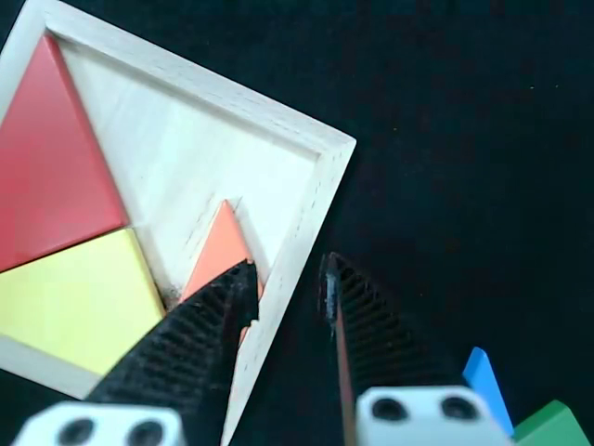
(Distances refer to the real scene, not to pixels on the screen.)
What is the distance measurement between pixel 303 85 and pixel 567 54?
4.20 inches

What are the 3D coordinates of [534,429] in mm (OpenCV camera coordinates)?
(93, 82, 162)

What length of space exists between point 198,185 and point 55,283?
0.060 metres

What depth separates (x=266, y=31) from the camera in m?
0.159

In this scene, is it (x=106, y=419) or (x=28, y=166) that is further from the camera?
(x=28, y=166)

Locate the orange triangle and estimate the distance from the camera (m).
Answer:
(221,243), 0.154 m

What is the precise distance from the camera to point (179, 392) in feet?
0.268

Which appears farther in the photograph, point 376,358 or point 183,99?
point 183,99

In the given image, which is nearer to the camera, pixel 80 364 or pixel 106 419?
pixel 106 419

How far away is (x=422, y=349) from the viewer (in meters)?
0.094

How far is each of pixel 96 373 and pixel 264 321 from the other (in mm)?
62

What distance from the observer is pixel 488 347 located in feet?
0.546

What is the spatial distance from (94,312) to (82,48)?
95 millimetres

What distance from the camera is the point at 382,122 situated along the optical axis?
16.3 centimetres

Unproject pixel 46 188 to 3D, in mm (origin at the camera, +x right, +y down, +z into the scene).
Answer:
(-86, -10, 148)

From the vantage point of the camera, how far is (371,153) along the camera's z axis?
162 millimetres

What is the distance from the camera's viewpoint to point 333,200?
16.1 centimetres

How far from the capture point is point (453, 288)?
16.5 centimetres
